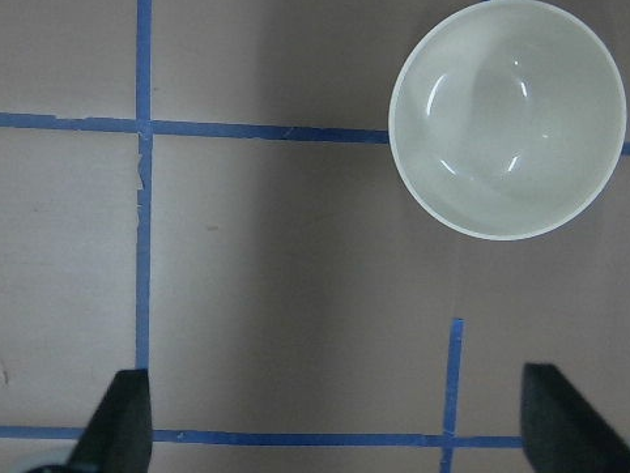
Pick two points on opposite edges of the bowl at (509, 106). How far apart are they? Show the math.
True size: about 15.4 cm
Edges: (388, 119), (625, 119)
Apparent size = 625 - 388 = 237 px
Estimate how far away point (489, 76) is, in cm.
44.2
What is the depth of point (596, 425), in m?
0.114
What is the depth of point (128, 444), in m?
0.119
